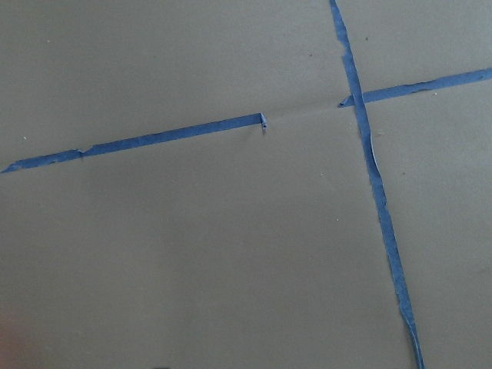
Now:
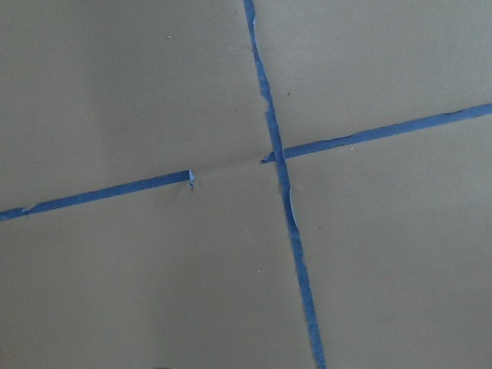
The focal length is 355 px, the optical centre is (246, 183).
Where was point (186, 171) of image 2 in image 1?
[258, 114]
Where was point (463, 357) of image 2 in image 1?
out of view
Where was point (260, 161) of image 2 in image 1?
[338, 105]
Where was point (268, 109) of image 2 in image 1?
[346, 53]
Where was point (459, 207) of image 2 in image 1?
out of view
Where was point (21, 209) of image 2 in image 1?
[75, 151]
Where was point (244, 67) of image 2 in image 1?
[319, 12]
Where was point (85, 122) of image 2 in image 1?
[150, 64]
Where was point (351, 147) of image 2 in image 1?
[435, 92]
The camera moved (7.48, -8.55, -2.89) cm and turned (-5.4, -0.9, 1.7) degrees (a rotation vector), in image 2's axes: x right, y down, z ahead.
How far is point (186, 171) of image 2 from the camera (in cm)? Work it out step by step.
Same point in image 1: (258, 114)
Lens distortion: small
Without the rotation = (258, 114) rotated by (5.4, 0.9, -1.7) degrees = (261, 78)
Parallax in y = 78 - 171 = -93 px
Pixels from centre = 78 - 183 = -105 px
Depth = (focal length * move down - pixels from centre * move ahead) / parallax = (355 * (-8.55) - (-105) * (-2.89)) / (-93) = (-3035.25 - 303.45) / (-93) = -3338.7 / (-93) = 35.9 cm
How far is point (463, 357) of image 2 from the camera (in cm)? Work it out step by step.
Same point in image 1: out of view, so can't triangulate
Estimated depth ≈ 32.4 cm
